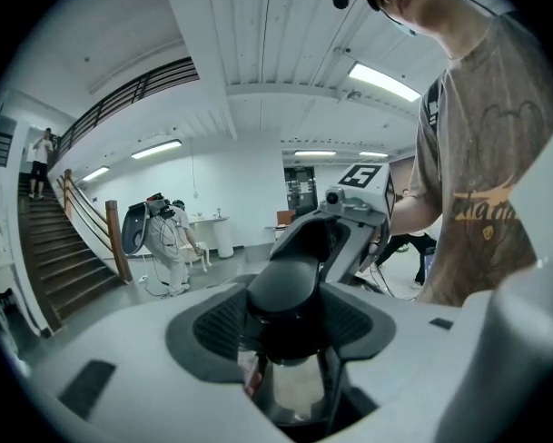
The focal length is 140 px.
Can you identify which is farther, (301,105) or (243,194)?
(243,194)

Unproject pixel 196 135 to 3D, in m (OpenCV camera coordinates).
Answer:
(-1.759, -1.859, 2.449)

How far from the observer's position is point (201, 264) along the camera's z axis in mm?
2236

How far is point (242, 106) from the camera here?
185.9 cm

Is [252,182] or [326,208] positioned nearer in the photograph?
[326,208]

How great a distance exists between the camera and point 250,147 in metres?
2.693

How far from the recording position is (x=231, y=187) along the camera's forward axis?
272.2 cm

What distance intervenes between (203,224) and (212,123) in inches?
79.12

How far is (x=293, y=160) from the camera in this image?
4276mm

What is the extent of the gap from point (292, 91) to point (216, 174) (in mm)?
2085

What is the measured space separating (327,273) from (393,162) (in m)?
6.568

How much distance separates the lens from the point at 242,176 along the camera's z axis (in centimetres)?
273.5

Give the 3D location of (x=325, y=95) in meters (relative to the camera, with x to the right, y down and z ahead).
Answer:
(0.712, -1.856, 1.502)

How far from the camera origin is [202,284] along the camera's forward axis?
1582 mm

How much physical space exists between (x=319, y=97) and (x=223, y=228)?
264.9 cm

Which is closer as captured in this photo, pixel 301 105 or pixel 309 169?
pixel 301 105

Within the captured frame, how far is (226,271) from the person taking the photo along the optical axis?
6.263 feet

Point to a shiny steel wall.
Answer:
[294,394]
